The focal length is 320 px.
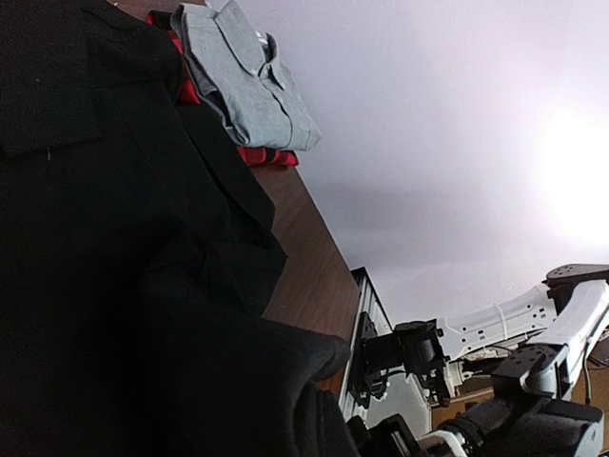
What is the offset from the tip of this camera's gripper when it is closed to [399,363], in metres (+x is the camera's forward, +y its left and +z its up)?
(0.406, -0.145, -0.157)

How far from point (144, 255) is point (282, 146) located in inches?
9.79

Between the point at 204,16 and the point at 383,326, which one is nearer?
the point at 204,16

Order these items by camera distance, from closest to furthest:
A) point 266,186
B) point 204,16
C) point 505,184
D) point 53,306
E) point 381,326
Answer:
point 53,306, point 204,16, point 266,186, point 505,184, point 381,326

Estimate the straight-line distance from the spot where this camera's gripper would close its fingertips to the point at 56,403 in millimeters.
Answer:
152

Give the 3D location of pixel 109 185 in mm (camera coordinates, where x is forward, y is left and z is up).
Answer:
(208, 155, 41)

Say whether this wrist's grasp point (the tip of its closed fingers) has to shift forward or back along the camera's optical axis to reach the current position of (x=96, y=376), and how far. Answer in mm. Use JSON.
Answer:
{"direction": "forward", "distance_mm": 60}

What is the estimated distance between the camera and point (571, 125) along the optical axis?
47.4cm

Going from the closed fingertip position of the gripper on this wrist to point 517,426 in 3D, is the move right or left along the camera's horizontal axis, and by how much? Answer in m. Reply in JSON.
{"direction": "right", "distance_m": 0.147}

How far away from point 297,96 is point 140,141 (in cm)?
34.1

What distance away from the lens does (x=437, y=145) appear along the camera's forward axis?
565 millimetres

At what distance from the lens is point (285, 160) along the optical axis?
499 mm

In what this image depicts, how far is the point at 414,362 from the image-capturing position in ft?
1.545

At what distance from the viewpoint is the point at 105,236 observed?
193mm

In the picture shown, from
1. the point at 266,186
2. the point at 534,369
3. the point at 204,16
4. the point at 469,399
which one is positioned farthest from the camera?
the point at 469,399

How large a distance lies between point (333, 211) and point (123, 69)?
0.497 meters

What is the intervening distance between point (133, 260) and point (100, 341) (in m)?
0.067

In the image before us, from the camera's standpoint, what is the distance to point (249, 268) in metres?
0.312

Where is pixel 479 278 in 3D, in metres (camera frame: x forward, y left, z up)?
(0.662, -0.381, -0.092)

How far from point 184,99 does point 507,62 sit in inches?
22.01

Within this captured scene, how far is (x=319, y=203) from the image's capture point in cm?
66.5

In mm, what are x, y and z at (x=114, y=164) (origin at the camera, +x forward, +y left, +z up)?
(216, 158, 59)

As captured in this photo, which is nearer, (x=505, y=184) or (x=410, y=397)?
(x=505, y=184)

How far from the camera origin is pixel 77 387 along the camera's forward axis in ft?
0.453

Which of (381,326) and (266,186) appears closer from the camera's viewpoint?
(266,186)

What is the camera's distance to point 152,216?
238 mm

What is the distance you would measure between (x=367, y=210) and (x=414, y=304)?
26.0cm
